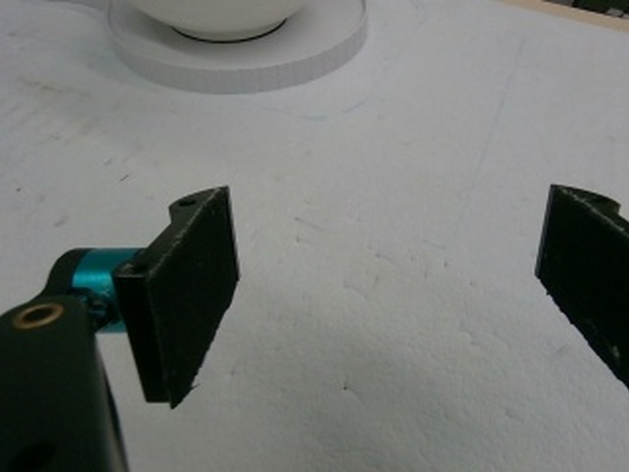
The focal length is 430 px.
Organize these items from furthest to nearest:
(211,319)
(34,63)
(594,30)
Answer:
(594,30)
(34,63)
(211,319)

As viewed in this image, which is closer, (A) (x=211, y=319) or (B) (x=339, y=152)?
(A) (x=211, y=319)

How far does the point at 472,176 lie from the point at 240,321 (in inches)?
4.92

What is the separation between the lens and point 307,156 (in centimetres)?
20.9

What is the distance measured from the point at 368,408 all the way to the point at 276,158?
12.3 cm

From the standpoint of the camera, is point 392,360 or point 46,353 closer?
point 46,353

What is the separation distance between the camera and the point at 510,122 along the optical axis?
223 mm

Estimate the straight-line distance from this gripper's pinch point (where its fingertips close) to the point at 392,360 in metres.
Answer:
0.05

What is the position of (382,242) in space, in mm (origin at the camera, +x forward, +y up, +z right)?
(175, -3, 28)

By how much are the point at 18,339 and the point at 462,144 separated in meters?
0.20

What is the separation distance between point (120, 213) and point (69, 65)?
132 millimetres

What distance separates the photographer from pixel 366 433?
0.13 m

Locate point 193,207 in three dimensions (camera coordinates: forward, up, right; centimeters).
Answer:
(9.8, 0.6, -2.7)

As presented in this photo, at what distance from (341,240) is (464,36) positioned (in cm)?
19.6

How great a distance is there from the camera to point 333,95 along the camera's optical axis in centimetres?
24.0

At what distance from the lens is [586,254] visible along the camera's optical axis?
3.40 inches

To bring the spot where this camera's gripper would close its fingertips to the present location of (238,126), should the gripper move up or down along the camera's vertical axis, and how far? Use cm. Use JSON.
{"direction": "up", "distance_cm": 6.3}

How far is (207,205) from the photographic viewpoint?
0.10 meters

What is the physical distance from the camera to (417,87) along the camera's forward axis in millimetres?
244

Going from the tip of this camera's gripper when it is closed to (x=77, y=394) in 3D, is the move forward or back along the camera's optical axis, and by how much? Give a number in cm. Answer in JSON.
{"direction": "back", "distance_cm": 5.7}

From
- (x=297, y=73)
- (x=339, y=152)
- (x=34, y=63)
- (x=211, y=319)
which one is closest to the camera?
(x=211, y=319)

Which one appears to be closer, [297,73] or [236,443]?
[236,443]

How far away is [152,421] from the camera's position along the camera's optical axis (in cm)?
13.5

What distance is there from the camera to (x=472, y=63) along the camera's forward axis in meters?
0.26

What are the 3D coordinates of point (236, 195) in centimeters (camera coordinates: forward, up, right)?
(19.4, 1.8, -3.4)

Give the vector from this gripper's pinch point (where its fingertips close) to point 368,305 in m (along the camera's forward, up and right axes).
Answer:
(0.046, -0.019, 0.001)

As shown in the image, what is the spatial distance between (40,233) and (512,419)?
19.1cm
